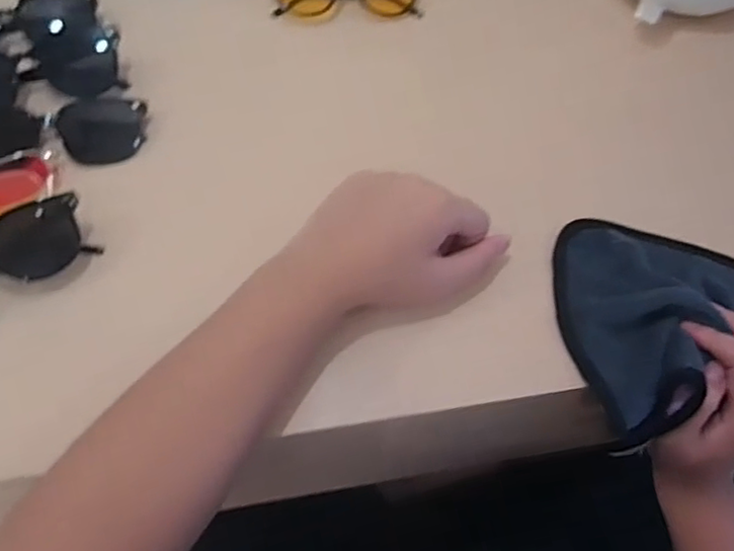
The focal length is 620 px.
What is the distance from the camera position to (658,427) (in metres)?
0.384

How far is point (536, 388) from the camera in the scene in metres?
0.394

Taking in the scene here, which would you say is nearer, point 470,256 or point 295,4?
point 470,256

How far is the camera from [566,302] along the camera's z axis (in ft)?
1.358

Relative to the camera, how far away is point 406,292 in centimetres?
39.6

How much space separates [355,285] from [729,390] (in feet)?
0.801

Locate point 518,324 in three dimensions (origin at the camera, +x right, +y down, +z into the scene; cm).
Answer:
(10.5, 3.3, 41.5)

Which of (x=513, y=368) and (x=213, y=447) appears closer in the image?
(x=213, y=447)

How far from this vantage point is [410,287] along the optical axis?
0.396 metres

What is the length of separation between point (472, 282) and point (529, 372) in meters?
0.070

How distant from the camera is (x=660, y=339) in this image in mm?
382

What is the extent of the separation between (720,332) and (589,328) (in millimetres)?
83

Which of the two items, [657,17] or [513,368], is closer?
[513,368]

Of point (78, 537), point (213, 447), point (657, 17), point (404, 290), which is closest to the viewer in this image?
point (78, 537)

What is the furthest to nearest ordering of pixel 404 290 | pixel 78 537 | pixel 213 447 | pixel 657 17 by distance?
pixel 657 17 → pixel 404 290 → pixel 213 447 → pixel 78 537

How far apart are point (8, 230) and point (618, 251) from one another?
409mm

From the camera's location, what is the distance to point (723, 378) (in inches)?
14.70

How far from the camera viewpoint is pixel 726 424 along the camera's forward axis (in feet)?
1.235

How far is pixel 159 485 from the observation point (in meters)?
0.334

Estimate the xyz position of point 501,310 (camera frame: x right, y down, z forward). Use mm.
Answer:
(94, 24, 421)

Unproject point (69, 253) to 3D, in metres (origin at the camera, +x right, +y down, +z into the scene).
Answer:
(-0.194, -0.015, 0.428)

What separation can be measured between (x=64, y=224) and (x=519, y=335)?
1.020 feet

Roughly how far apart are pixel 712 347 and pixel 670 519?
140 mm
